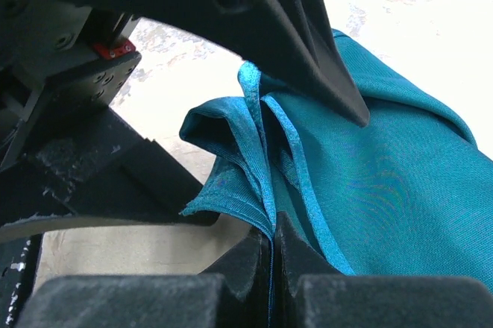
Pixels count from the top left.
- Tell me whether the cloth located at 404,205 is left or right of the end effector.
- right
